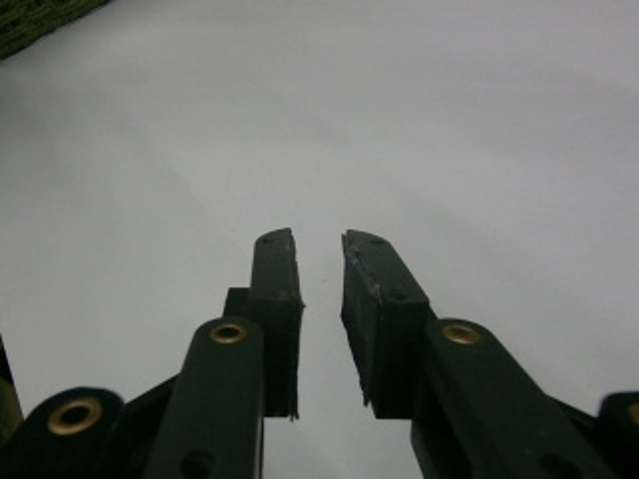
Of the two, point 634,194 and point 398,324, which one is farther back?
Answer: Point 634,194.
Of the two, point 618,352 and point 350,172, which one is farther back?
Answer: Point 350,172.
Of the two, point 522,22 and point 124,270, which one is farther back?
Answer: Point 522,22.
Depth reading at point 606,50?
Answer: 246 millimetres.
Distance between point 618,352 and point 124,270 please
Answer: 210 millimetres.
